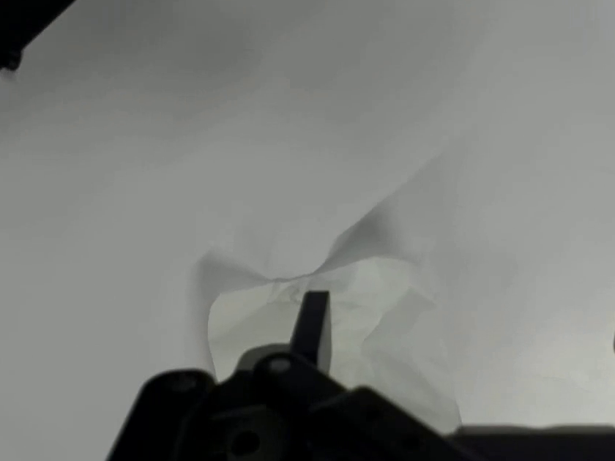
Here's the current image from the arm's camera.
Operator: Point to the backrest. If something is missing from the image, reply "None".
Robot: None
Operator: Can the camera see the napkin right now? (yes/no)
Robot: yes
